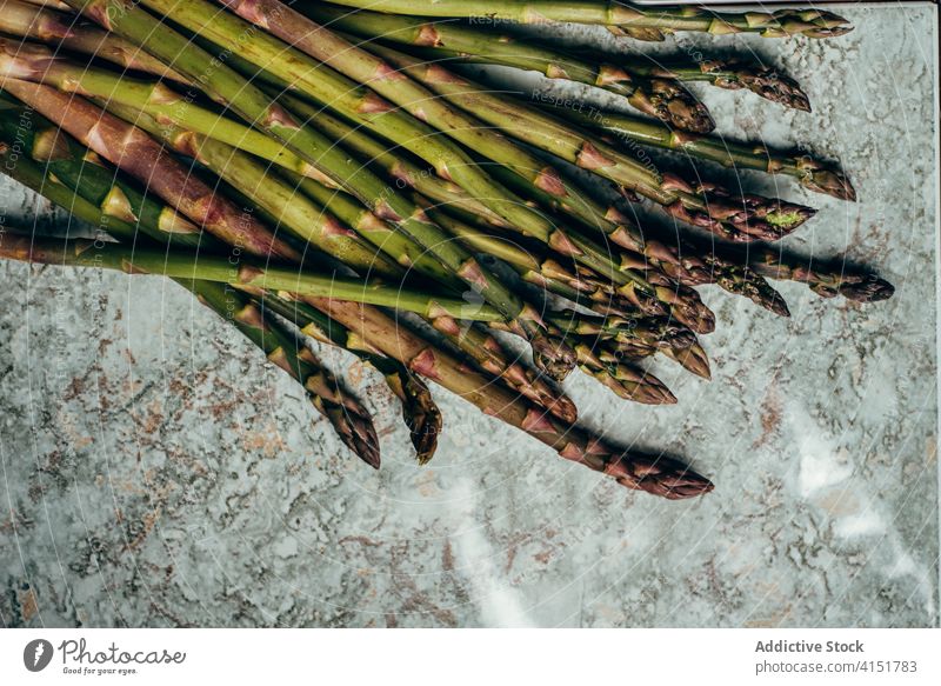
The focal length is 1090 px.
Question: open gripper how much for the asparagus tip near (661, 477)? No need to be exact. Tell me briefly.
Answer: roughly 13 mm

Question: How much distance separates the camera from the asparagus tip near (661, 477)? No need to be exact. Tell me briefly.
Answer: Estimated at 379 mm.

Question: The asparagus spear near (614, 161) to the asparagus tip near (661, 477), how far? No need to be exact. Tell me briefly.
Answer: Close to 111 mm.

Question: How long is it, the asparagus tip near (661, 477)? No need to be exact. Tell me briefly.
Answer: Around 37 mm long.

